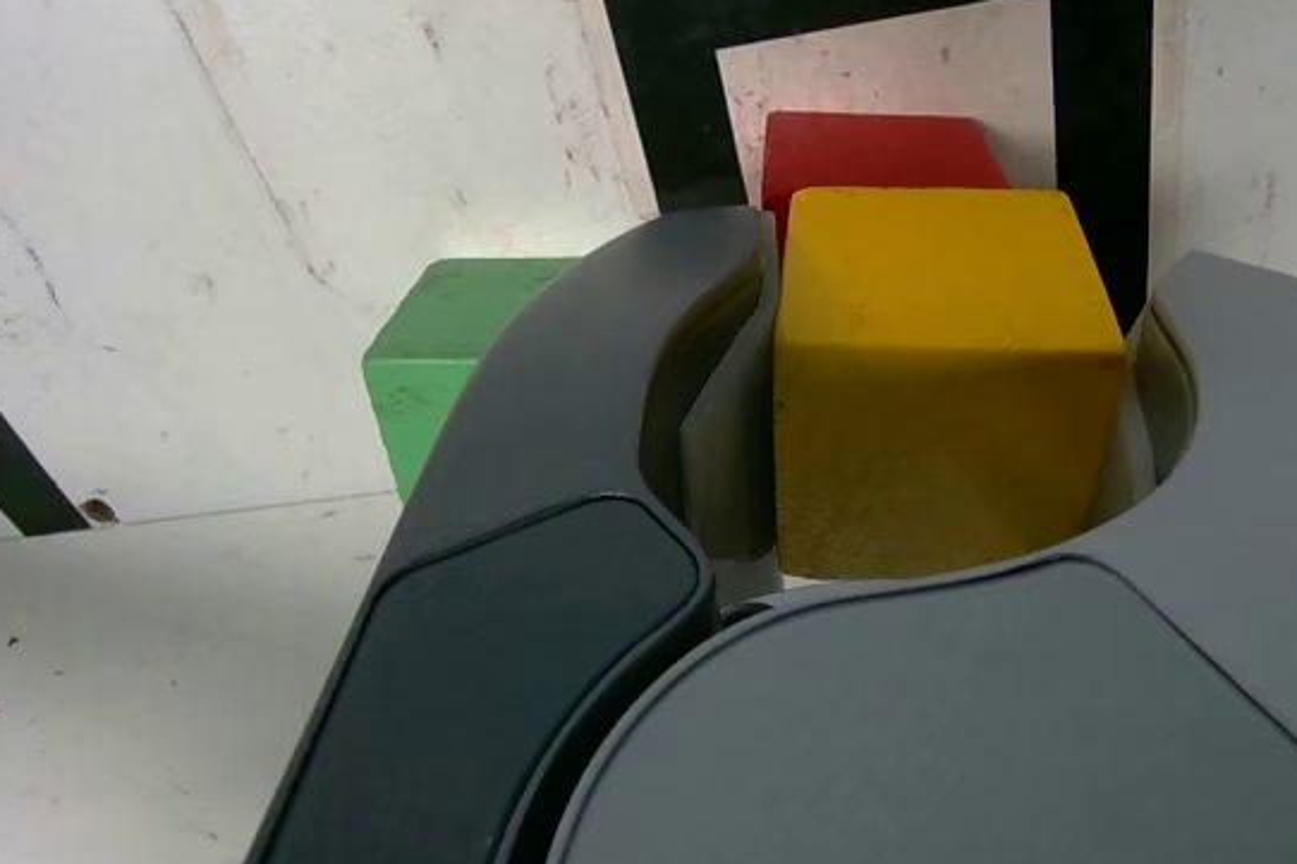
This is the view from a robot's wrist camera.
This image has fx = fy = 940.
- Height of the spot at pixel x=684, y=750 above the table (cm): 14
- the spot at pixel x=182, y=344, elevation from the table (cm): 0
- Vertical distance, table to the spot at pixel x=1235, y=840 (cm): 15
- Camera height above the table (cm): 18
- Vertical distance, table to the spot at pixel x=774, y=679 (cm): 14
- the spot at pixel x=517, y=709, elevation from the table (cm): 14
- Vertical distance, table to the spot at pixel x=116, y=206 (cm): 0
